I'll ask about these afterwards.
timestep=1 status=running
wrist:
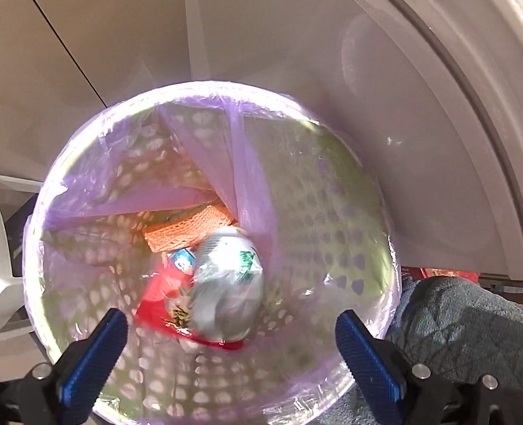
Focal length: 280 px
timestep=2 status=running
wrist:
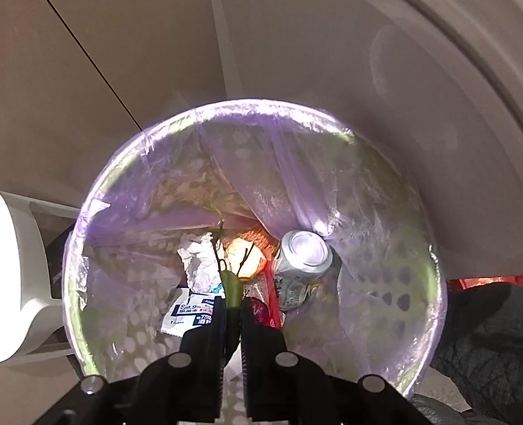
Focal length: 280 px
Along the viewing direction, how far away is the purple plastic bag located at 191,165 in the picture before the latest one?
25.7 cm
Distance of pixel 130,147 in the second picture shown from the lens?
17.4 cm
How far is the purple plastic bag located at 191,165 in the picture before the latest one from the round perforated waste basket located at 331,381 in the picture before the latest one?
22.4 cm
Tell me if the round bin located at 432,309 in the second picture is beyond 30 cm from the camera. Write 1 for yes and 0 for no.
0
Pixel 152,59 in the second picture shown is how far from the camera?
38.7 cm
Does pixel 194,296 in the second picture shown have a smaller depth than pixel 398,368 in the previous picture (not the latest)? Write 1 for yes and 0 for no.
0
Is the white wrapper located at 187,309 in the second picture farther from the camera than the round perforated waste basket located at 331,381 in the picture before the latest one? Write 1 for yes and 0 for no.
1
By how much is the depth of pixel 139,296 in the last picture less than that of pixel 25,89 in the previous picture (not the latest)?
5.6 cm
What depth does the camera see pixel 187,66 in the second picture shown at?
45.1 cm
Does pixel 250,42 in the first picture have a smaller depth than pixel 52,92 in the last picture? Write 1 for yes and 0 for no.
1
